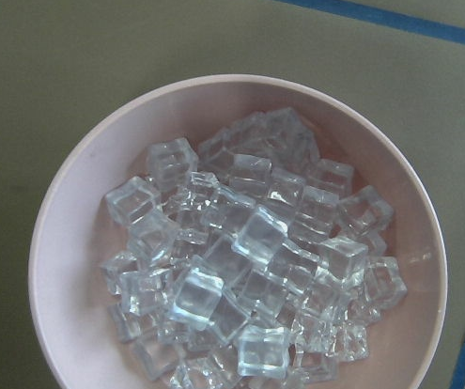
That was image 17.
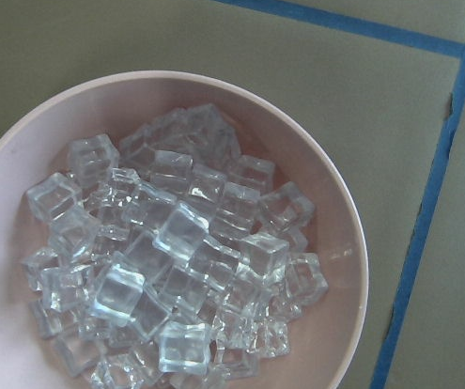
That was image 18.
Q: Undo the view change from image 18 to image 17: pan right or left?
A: right
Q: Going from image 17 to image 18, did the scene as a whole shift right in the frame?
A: no
